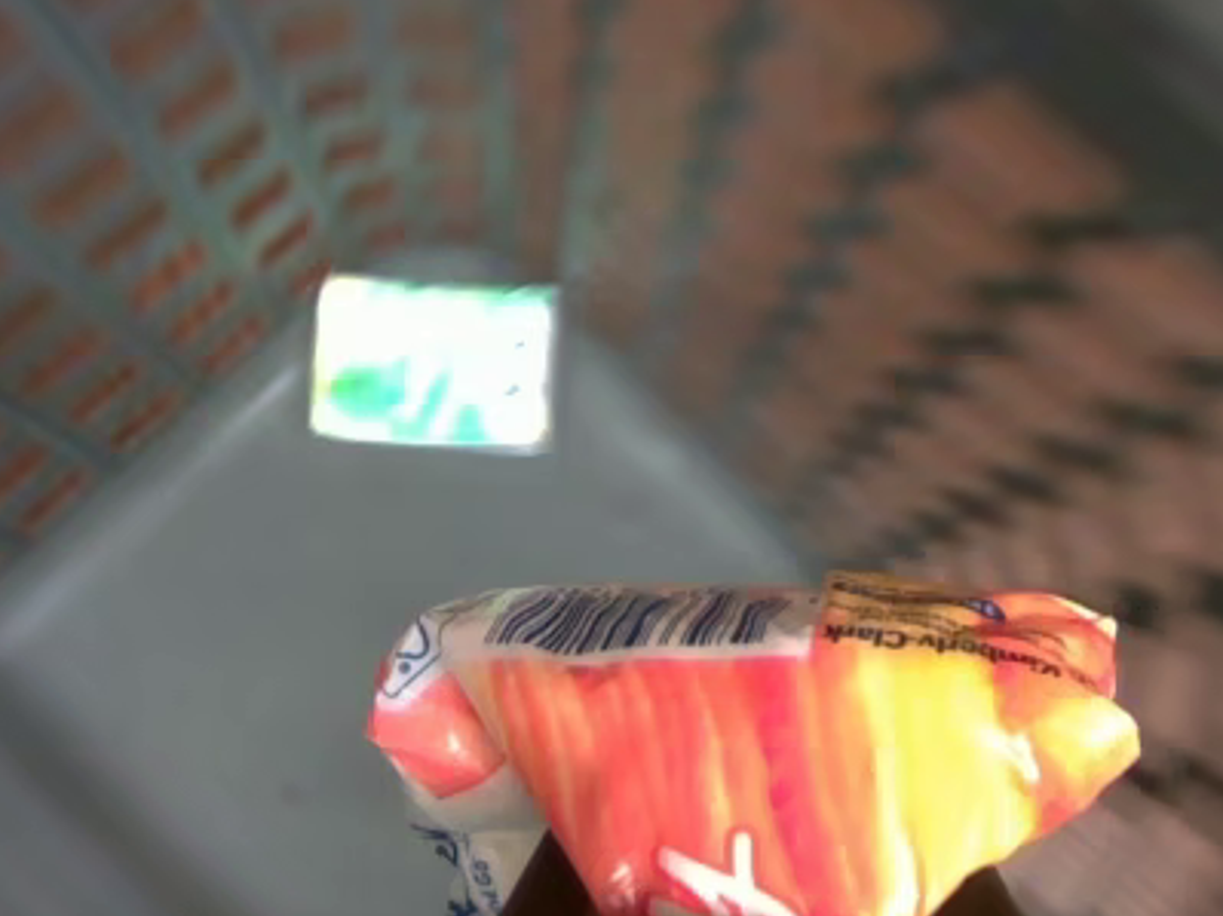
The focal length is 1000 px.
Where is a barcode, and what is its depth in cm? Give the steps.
Pixel: (571, 620)
Edge pixels: (498, 621), (770, 621)
Size in the image = 770 − 498 = 272 px
True size ≈ 2.5 cm
Depth = focal length × true size ÷ size in the image = 1000 × 2.5 ÷ 272 = 9.2 cm
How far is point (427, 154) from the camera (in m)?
0.298
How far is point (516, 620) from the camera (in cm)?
8.8
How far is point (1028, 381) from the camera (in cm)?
19.7
